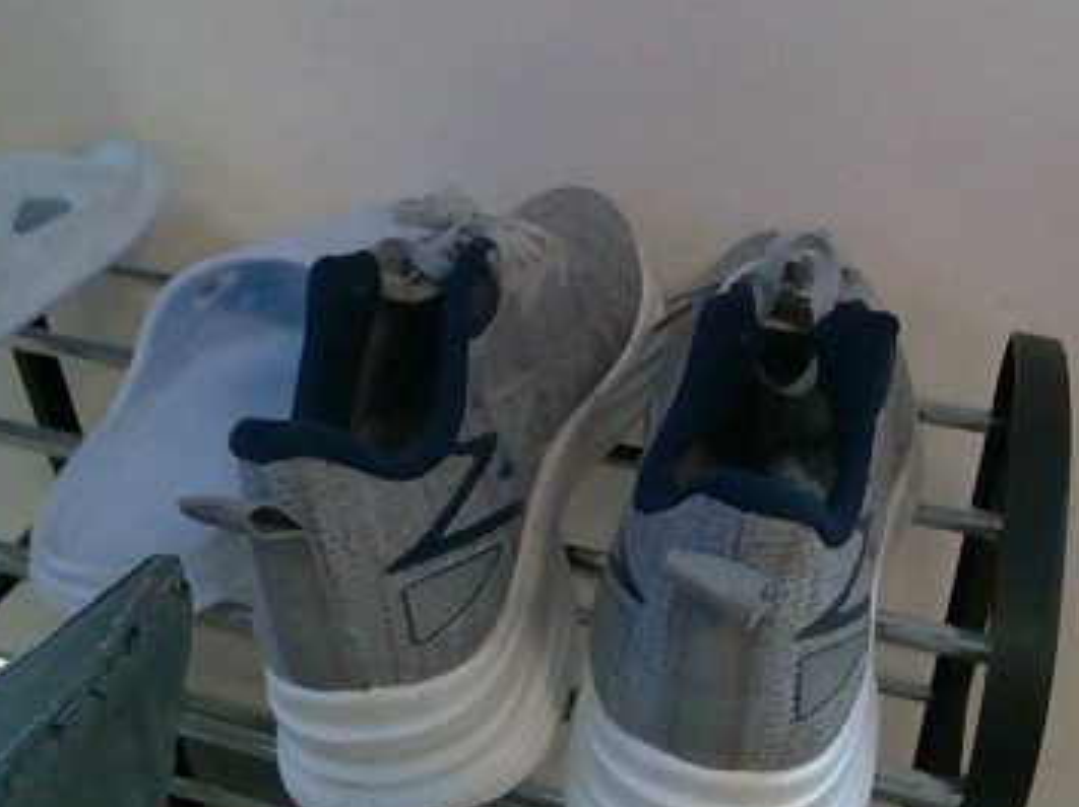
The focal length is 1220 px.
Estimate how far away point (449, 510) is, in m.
0.30
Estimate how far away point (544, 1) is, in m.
0.49
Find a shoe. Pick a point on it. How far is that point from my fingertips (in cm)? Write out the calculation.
Where the fingertips would meet: at (690, 597), depth ≈ 10.0 cm
Shoe: at (726, 708), depth ≈ 27.7 cm
Forward = object depth - fingertip depth = 27.7 - 10.0 = 17.7 cm
Right of the fingertips ≈ 2.2 cm
Down from the fingertips ≈ 6.5 cm
Total distance = √(forward² + right² + down²) = √(17.7² + 2.2² + 6.5²) = 19.0 cm
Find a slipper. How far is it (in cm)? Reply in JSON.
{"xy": [22, 226], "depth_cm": 51.0}
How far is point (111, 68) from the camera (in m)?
0.56
